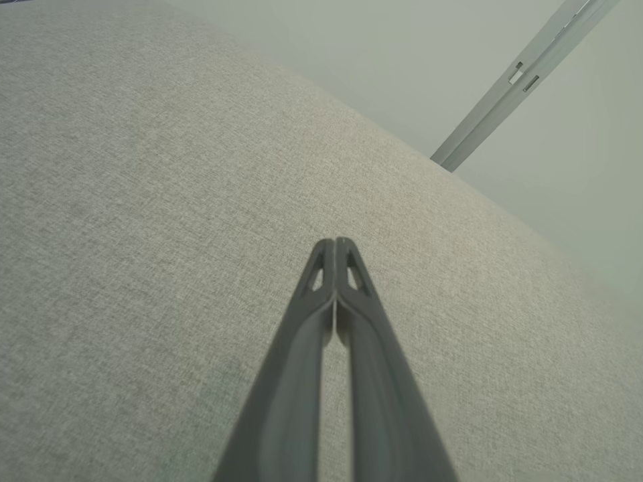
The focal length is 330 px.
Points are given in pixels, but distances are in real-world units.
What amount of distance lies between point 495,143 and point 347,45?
1.240ft

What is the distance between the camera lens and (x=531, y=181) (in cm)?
72.9

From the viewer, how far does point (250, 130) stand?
26.1cm

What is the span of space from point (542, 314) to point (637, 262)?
77.5cm

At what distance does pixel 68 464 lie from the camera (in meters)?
0.113

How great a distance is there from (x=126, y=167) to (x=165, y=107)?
0.073m

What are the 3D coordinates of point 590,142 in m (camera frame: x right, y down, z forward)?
(0.555, -0.204, 0.646)

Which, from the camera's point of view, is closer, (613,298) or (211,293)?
(211,293)

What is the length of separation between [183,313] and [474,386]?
0.586 feet

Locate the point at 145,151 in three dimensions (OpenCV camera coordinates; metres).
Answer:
(-0.109, -0.055, 0.200)

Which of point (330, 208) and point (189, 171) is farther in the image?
point (330, 208)

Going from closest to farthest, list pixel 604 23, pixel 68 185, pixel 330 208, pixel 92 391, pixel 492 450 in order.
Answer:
1. pixel 92 391
2. pixel 68 185
3. pixel 492 450
4. pixel 330 208
5. pixel 604 23

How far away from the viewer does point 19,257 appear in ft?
0.454

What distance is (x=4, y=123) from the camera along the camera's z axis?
0.170 meters

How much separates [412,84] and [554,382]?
59.8cm

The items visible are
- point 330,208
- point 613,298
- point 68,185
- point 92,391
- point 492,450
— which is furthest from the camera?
point 613,298

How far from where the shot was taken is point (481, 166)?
741 mm

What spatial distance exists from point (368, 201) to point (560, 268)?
0.937 ft

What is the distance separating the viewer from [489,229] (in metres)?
0.354

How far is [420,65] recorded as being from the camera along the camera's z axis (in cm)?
63.1

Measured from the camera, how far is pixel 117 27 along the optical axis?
28.2 cm

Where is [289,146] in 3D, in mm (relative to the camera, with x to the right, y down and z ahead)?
(-27, -79, 271)

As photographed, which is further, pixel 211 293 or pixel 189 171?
pixel 189 171
